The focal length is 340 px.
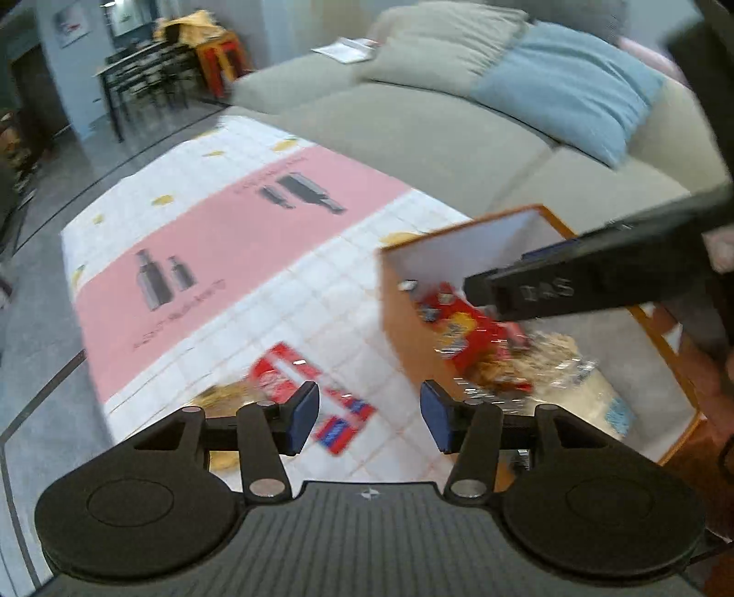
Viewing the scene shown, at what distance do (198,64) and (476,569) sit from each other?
3.383 metres

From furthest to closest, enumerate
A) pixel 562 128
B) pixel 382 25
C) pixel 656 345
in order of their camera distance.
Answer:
pixel 382 25 → pixel 562 128 → pixel 656 345

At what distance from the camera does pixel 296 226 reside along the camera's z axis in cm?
52.1

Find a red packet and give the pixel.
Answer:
[298, 381]

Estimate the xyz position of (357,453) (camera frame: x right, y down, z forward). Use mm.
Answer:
(-12, 141, 313)

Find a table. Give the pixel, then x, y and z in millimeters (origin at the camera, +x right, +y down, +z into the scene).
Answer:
[137,69], at (-2288, -2352, 2150)

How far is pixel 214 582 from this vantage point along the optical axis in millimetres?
35

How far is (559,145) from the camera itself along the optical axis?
665 millimetres

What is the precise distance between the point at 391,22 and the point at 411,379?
4.391 ft

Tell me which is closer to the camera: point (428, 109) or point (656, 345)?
point (656, 345)

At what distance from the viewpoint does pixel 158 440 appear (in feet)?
0.249

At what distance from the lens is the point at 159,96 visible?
2.792 metres

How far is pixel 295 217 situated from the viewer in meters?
0.534

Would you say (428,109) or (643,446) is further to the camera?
(428,109)

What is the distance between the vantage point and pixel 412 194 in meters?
0.551

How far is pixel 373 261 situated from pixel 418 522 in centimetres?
42.5

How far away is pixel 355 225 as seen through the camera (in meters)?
0.511

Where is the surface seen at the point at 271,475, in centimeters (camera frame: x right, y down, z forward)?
(-2.1, 3.6, 6.5)

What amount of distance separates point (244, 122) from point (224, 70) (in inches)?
76.91

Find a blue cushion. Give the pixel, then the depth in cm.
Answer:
(569, 92), 59.2 cm
